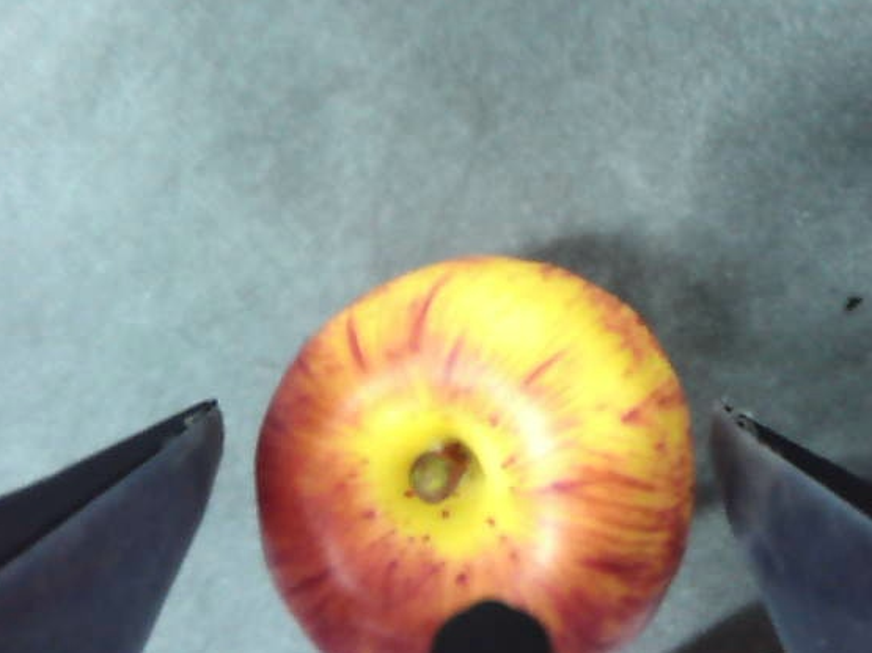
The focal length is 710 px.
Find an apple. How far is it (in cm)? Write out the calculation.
Position in the image: (479, 457)
Edge pixels: (256, 459), (693, 459)
Apparent span = 693 - 256 = 437 px
True span: about 6.6 cm
Distance = focal length * true span / apparent span = 710 * 6.6 / 437 = 10.7 cm
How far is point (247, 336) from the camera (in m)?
0.173
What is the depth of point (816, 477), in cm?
8.6
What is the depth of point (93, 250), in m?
0.181
